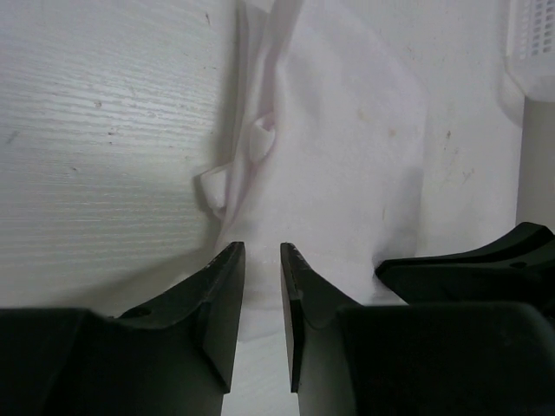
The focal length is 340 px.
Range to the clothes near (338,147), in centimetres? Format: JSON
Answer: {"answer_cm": 19.1}
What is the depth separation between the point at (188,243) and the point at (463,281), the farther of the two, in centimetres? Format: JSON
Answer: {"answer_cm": 6.6}
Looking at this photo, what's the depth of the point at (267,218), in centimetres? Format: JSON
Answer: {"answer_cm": 16.1}
